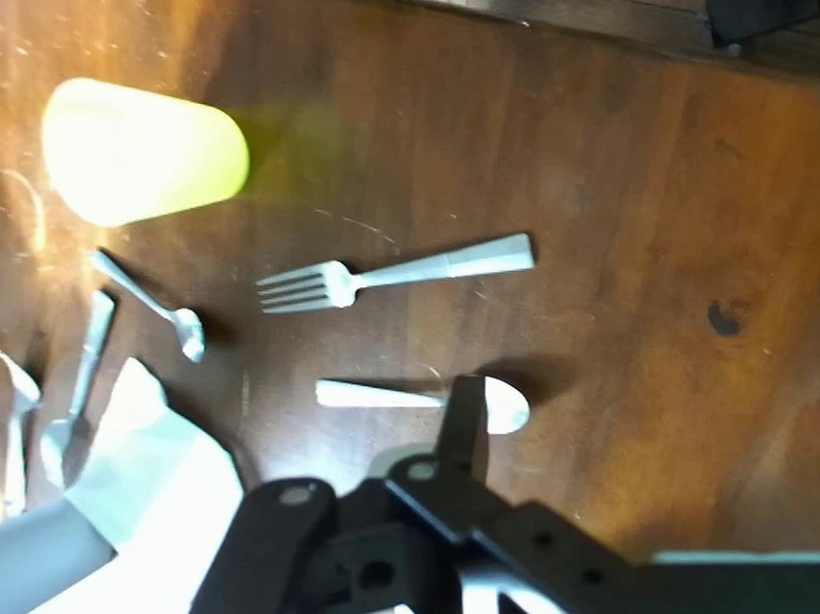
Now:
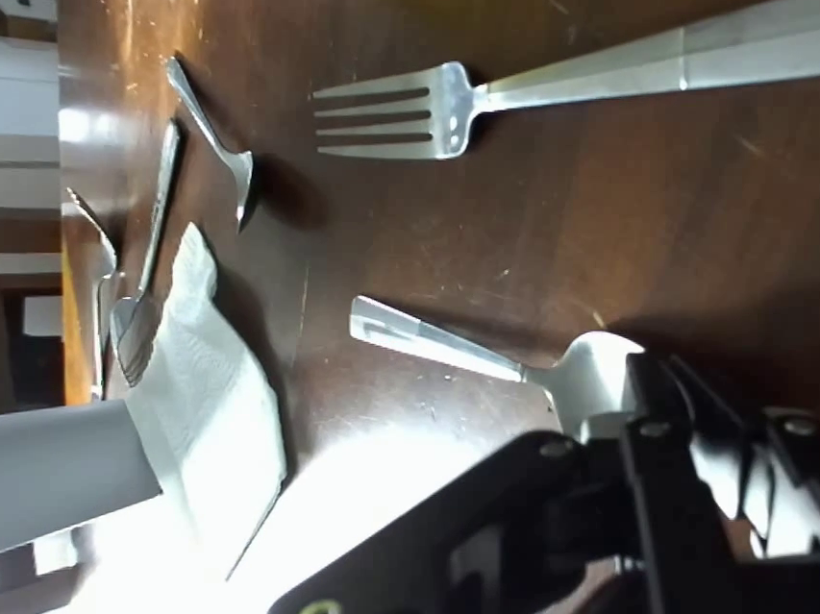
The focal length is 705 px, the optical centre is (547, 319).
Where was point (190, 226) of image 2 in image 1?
[130, 359]
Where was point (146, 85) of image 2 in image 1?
[65, 267]
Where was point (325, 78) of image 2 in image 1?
[246, 266]
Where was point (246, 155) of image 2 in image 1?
[184, 311]
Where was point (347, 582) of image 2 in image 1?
on the gripper
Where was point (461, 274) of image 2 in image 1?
[357, 361]
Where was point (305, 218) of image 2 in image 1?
[237, 343]
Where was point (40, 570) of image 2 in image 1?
out of view
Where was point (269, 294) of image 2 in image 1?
[214, 393]
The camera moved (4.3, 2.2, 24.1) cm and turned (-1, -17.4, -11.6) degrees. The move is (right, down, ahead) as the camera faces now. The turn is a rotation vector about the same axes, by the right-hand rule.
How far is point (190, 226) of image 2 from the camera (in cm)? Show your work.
In image 1: (130, 359)
Lens distortion: small
Without the rotation = (130, 359) rotated by (1, 17.4, 11.6) degrees = (382, 288)
Disparity in x = 382 − 190 = 192 px
Pixels from centre = 382 − 547 = -165 px
Depth = (focal length × move right − pixels from centre × move ahead) / disparity = (705 × 4.3 − (-165) × 24.1) / 192 = (3031.5 − (-3976.5)) / 192 = 7008 / 192 = 36.5 cm
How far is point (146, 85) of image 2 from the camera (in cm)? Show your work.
In image 1: (65, 267)
Lens distortion: small
Without the rotation = (65, 267) rotated by (1, 17.4, 11.6) degrees = (348, 199)
Disparity in x = 348 − 146 = 202 px
Pixels from centre = 348 − 547 = -199 px
Depth = (focal length × move right − pixels from centre × move ahead) / disparity = (705 × 4.3 − (-199) × 24.1) / 202 = (3031.5 − (-4795.9)) / 202 = 7827.4 / 202 = 38.7 cm
